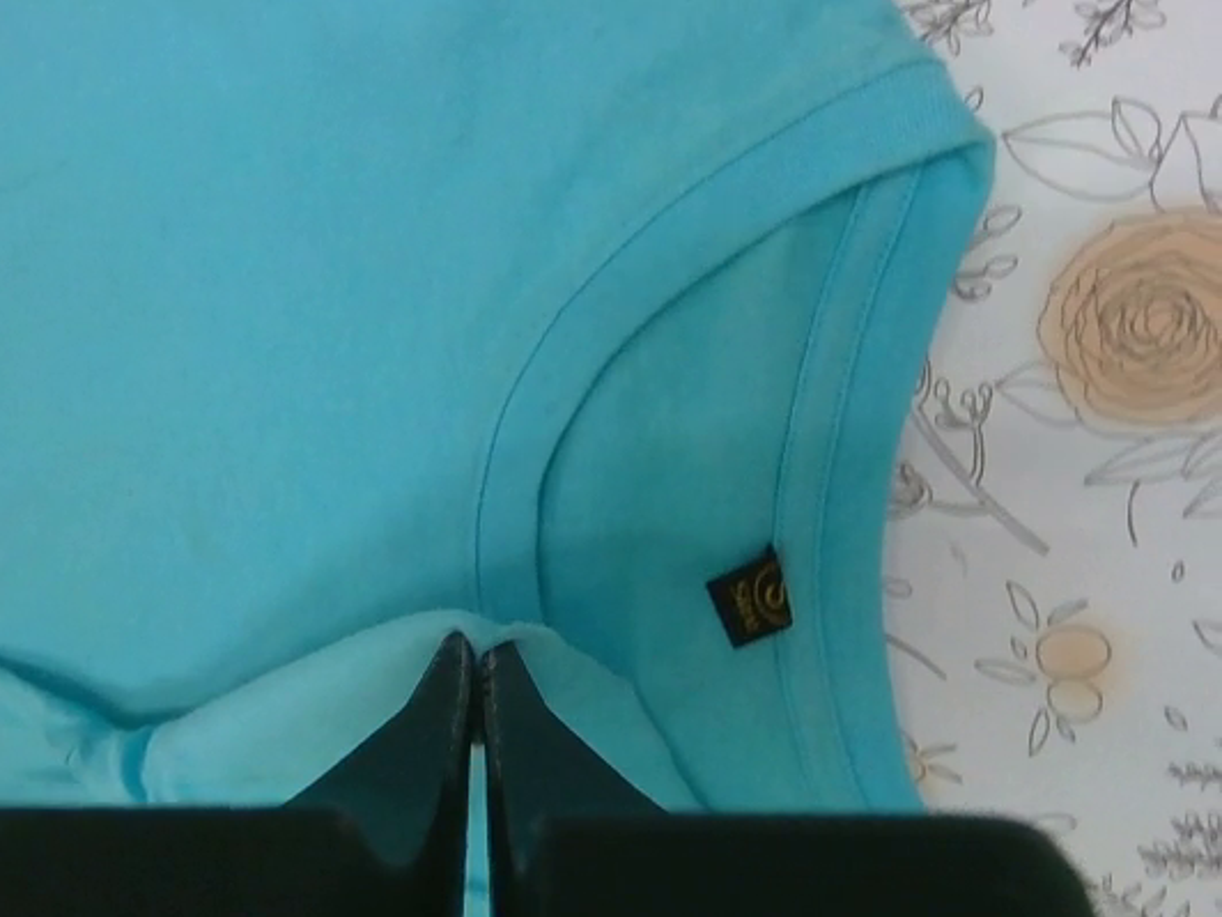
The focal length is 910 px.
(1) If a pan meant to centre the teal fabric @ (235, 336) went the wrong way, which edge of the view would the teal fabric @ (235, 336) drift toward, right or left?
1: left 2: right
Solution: 1
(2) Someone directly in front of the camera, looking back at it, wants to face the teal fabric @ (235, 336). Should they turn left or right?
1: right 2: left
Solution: 1
